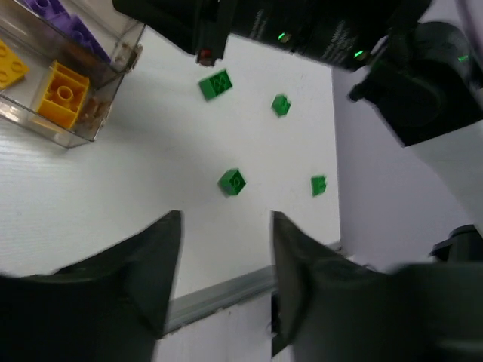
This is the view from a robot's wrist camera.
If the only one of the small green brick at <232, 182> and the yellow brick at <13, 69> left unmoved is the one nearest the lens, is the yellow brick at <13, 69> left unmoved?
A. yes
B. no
A. yes

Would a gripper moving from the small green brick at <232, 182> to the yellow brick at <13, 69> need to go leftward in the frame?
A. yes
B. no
A. yes

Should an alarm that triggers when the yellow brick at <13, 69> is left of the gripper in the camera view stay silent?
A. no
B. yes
A. no

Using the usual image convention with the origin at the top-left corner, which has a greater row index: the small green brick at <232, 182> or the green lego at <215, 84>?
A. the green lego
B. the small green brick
B. the small green brick

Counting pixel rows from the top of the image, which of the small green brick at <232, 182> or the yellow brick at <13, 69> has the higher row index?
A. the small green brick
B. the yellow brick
A. the small green brick

